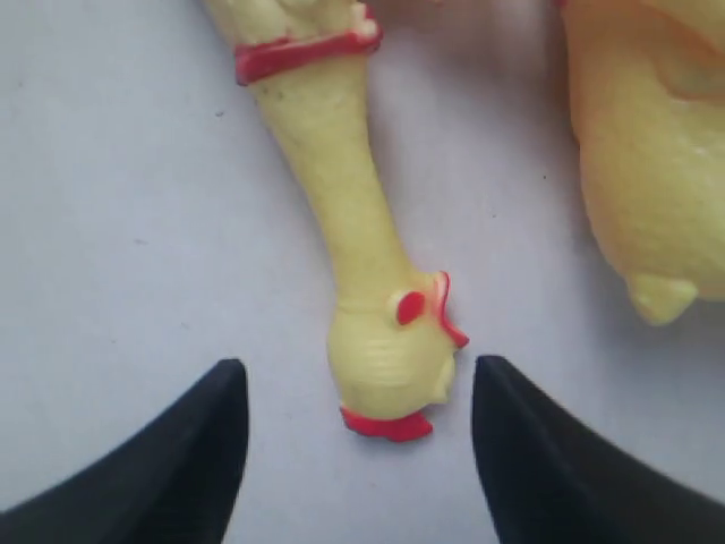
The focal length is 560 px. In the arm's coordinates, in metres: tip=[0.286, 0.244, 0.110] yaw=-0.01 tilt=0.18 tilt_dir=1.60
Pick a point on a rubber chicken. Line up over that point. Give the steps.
Rubber chicken: pixel (300, 50)
Going straight down, the gripper lands at: (357, 294)
Offset right in the image ≈ -0.019 m
Offset up in the image ≈ 0.081 m
Image right, in the arm's axes = (cos(yaw), sin(yaw)) = (cos(-0.01), sin(-0.01)) = (1.000, -0.010)
Image up, in the arm's axes = (-sin(yaw), cos(yaw)) = (0.010, 1.000)
Move = offset right × image right + offset up × image up = -0.019 × (1.000, -0.010) + 0.081 × (0.010, 1.000) = (-0.018, 0.081) m
New position = tip + move = (0.286, 0.244) + (-0.018, 0.081) = (0.268, 0.325) m
Length of the move = √((-0.018)² + 0.081²) = 0.083 m
Lined up before the move (within 0.02 m)? 0.083 ≥ 0.02, so no
